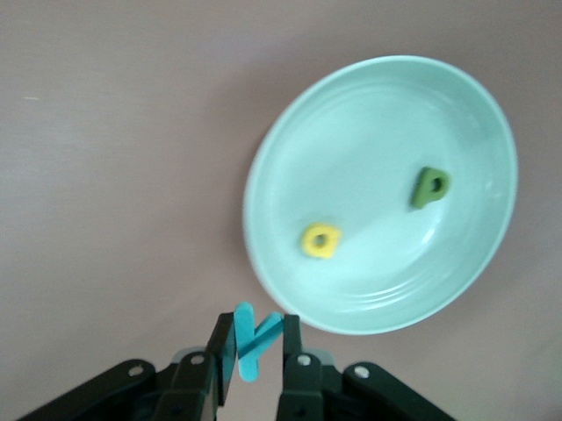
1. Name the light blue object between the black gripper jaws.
a letter-like piece, possibly a K or Y
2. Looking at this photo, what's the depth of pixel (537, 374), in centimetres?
35.0 cm.
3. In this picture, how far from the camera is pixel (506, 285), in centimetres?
30.6 cm.
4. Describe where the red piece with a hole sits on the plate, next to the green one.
There's no red piece on the plate; the piece alongside the green one is yellow.
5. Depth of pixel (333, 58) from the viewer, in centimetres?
22.2 cm.
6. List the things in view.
plate, yellow piece, green piece, blue piece, black gripper
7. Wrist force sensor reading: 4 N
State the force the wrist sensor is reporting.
The wrist sensor is reporting a force of 4 N.
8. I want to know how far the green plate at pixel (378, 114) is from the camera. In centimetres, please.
23.3 cm.
